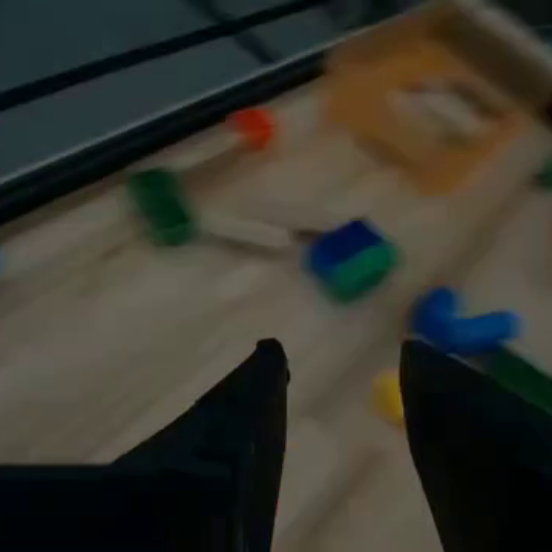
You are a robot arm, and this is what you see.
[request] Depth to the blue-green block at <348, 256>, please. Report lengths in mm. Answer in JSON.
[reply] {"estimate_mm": 406}
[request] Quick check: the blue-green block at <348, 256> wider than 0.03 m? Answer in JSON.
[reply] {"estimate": true}
